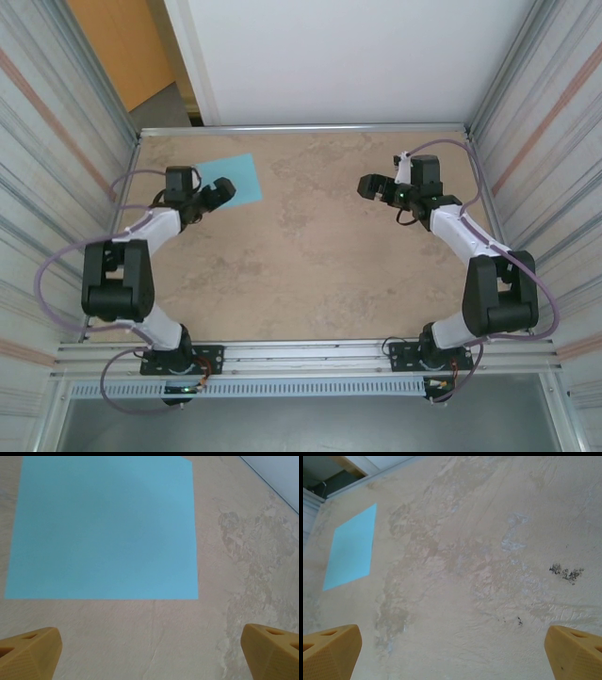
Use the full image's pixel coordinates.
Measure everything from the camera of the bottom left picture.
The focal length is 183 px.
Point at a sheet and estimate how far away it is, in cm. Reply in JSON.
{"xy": [103, 526], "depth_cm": 17.8}
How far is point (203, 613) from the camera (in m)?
0.230
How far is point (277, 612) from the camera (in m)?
0.323
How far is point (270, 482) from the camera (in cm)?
41.0
